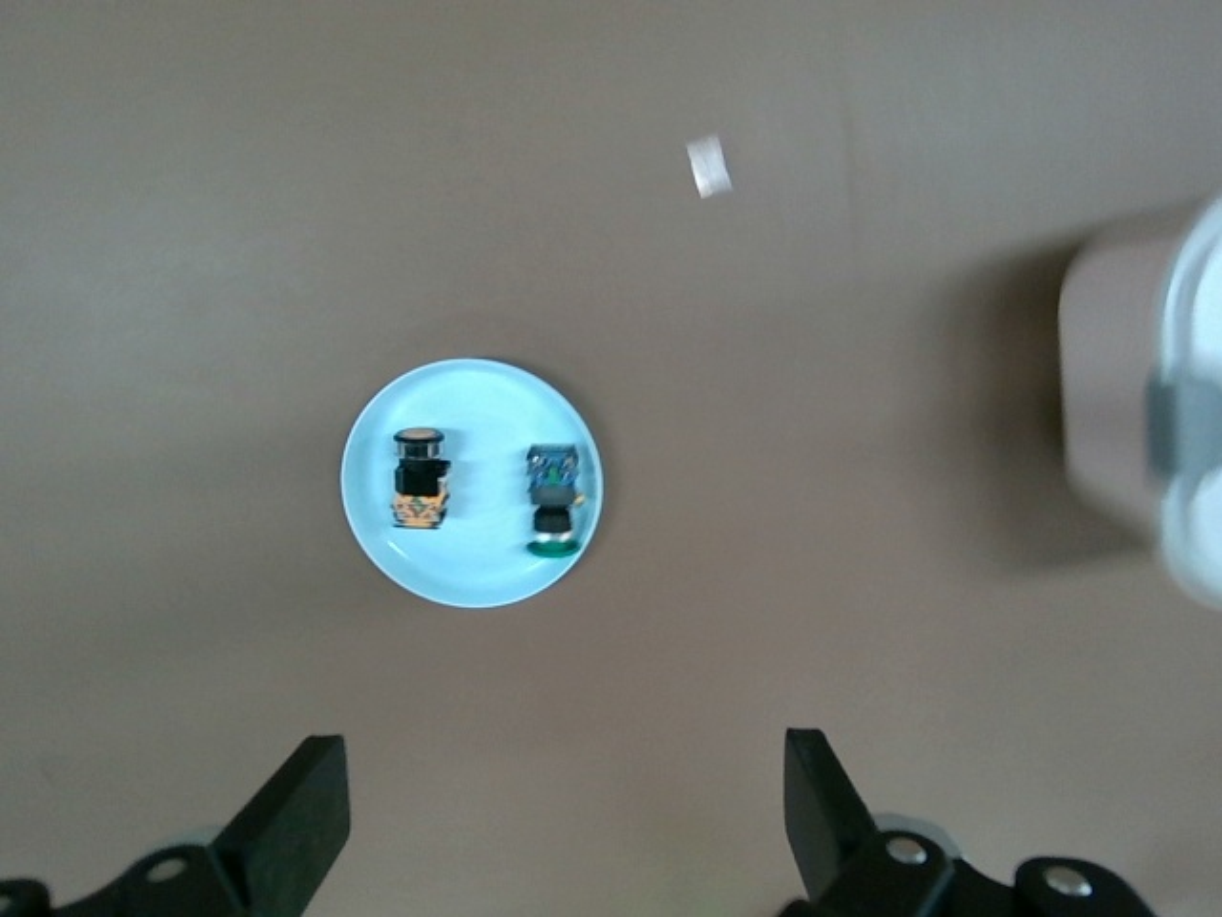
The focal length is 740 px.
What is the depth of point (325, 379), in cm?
52.2
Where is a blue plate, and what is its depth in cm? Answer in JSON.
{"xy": [468, 568], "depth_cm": 56.0}
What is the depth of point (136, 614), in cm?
56.1
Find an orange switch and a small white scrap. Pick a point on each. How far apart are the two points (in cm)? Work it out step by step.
Orange switch: pixel (422, 480), depth ≈ 51.6 cm
Small white scrap: pixel (707, 167), depth ≈ 49.7 cm
Offset across the image ≈ 28.8 cm
Depth offset = 51.6 - 49.7 = 1.9 cm
Straight-line distance = sqrt(offset across the image^2 + depth offset^2) = sqrt(28.8^2 + 1.9^2) = 28.9 cm
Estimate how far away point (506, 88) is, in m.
0.480
